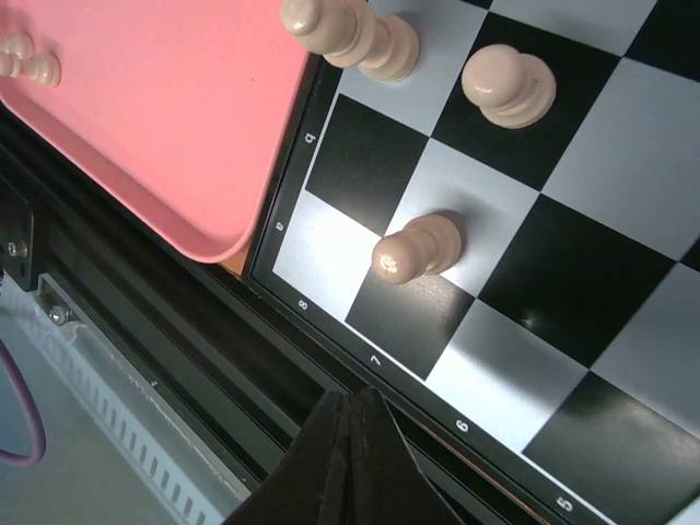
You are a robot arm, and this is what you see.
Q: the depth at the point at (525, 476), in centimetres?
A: Somewhere near 11.7 centimetres.
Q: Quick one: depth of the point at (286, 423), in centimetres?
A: Maybe 18.6 centimetres.
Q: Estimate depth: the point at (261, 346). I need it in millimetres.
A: 193 millimetres or so.
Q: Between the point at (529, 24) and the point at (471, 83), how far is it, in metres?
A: 0.032 metres
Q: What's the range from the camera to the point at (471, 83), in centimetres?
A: The camera is 8.0 centimetres from the point at (471, 83).
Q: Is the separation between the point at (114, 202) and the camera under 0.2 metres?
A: No.
